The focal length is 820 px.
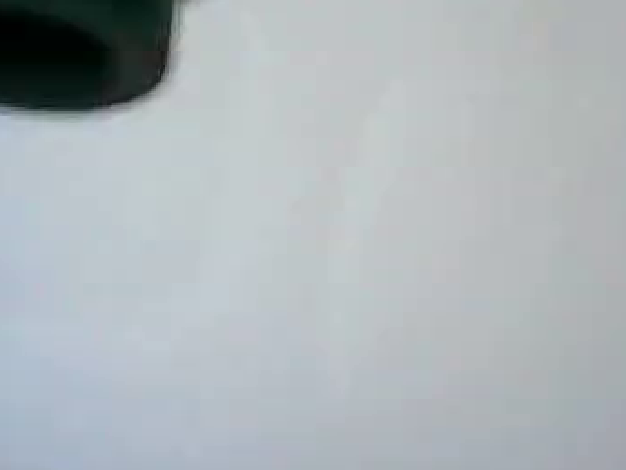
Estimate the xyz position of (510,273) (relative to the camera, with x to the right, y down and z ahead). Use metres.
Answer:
(0.058, 0.011, 0.238)

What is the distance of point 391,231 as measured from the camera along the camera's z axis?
0.795ft

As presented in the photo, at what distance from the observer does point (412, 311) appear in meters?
0.243

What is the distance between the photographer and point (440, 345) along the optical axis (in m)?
0.243

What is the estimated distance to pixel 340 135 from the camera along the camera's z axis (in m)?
0.242

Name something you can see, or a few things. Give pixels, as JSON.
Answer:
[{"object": "sleeve", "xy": [13, 19]}]

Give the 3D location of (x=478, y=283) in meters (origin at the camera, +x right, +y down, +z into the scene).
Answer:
(0.049, 0.015, 0.240)

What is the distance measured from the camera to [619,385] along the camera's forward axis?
9.25 inches

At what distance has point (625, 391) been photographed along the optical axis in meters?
0.235

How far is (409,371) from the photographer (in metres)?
0.244

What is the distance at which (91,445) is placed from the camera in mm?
264
